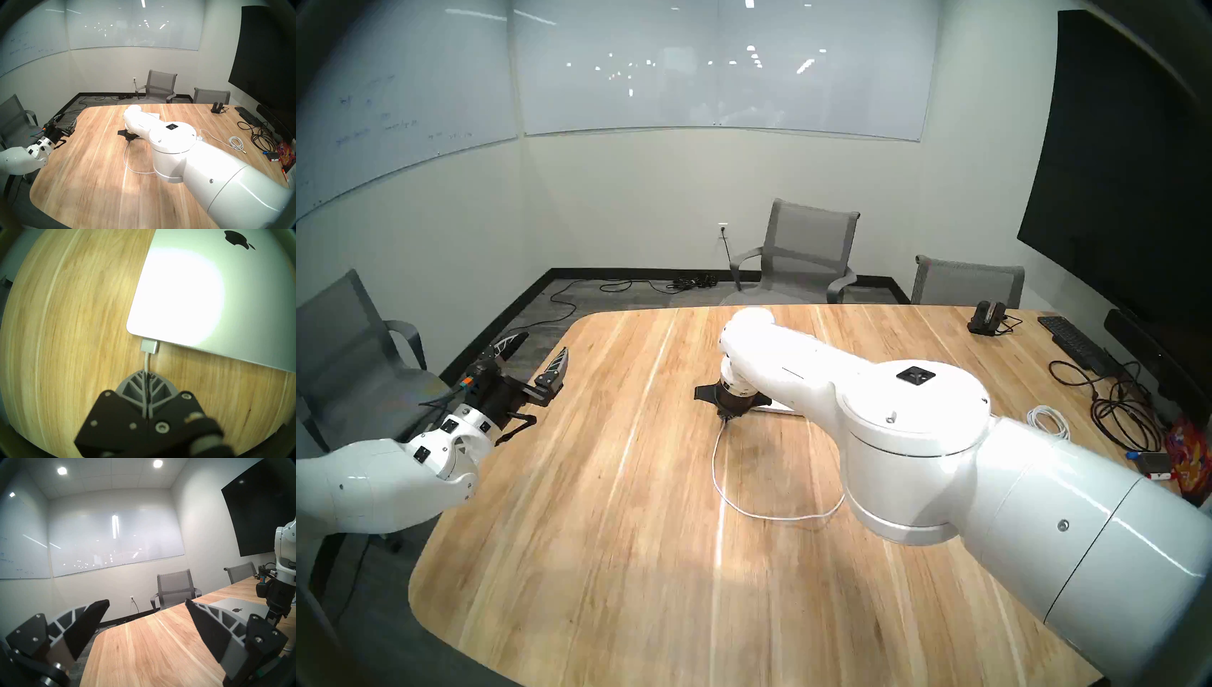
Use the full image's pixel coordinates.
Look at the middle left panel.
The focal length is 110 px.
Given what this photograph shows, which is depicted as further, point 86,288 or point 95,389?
point 86,288

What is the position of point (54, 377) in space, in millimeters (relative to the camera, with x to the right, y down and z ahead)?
(-134, 54, 145)

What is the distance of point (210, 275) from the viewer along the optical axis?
0.10m

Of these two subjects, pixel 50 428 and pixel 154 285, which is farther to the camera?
pixel 50 428

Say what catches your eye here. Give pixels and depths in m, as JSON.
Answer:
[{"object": "table", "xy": [71, 325], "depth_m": 0.149}]

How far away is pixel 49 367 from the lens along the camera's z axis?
0.15 metres

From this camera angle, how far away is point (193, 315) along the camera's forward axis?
0.10m

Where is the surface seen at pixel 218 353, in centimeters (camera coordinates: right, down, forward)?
(6.5, 1.2, 9.6)

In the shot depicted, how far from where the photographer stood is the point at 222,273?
3.94 inches

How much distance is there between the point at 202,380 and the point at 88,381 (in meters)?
0.13

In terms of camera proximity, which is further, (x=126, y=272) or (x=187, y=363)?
(x=126, y=272)

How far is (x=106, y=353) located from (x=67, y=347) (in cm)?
6.3

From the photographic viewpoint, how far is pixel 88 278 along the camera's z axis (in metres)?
0.15

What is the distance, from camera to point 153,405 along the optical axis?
68 mm

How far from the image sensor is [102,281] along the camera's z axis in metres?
0.15

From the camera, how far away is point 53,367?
0.15 m

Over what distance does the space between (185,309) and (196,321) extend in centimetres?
1.5

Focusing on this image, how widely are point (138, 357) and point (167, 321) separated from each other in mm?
53
